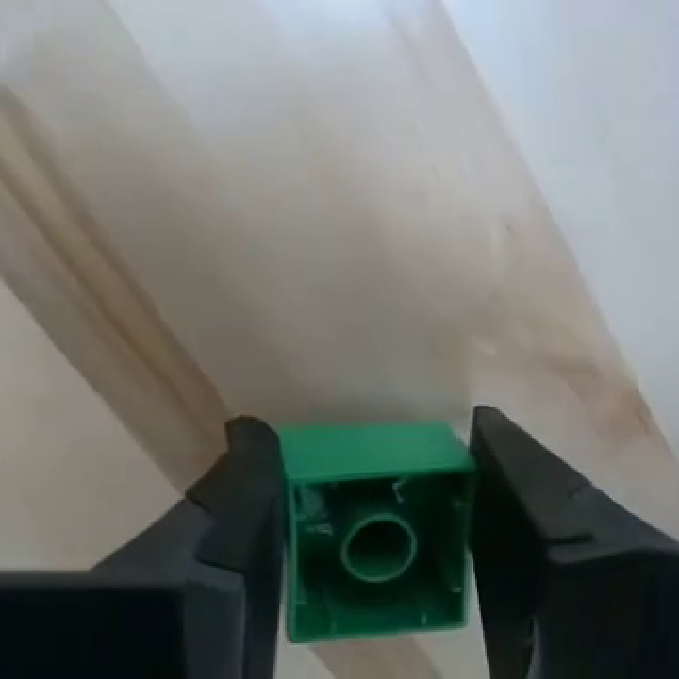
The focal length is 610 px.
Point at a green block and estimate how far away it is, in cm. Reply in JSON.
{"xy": [380, 478], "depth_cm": 9.4}
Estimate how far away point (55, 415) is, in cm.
11.7
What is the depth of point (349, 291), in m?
0.11
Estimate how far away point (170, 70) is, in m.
0.10
